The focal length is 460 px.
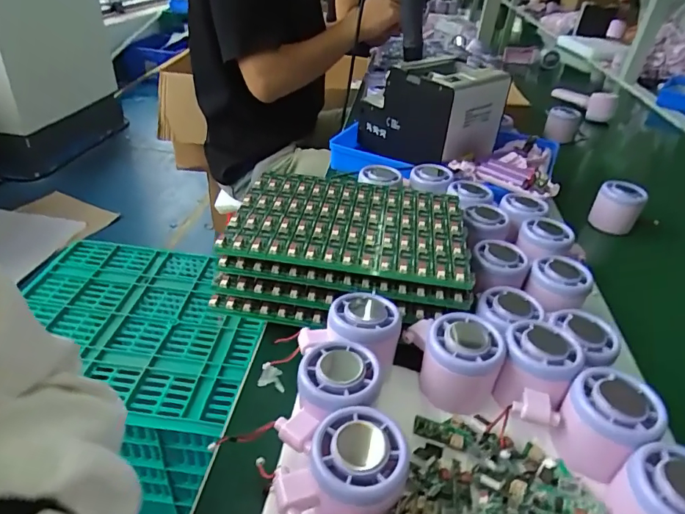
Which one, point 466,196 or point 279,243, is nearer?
point 279,243

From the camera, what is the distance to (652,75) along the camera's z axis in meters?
1.290

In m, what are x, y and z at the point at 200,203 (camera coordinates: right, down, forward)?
(-0.554, -0.211, 1.786)

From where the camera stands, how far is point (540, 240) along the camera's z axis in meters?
0.493

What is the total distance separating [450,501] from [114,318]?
31.26 inches

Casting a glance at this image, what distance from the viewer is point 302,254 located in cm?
39.7

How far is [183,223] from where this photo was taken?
1791 millimetres

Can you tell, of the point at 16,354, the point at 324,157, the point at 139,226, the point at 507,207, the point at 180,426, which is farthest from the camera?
the point at 139,226

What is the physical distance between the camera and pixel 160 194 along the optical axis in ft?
6.213

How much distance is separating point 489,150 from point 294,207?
14.73 inches

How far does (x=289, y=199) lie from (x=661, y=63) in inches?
51.84

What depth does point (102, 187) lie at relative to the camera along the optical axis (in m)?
2.021

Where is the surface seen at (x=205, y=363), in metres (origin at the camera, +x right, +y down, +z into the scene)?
(-0.243, 0.189, 0.809)

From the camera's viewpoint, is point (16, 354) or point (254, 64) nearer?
point (16, 354)

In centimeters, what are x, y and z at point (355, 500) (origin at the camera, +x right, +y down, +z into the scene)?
(0.7, 12.8, 24.1)

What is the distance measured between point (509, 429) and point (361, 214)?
230mm

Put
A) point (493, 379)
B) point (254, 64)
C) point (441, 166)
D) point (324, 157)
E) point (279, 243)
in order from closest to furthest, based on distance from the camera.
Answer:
point (493, 379)
point (279, 243)
point (441, 166)
point (254, 64)
point (324, 157)

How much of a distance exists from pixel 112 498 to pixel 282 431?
0.099 m

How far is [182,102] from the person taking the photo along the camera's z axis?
4.198ft

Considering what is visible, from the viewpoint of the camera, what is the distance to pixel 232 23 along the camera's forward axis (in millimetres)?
801

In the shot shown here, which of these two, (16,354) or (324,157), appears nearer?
(16,354)

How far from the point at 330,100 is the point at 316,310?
3.469 feet

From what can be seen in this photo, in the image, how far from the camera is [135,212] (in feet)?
6.257
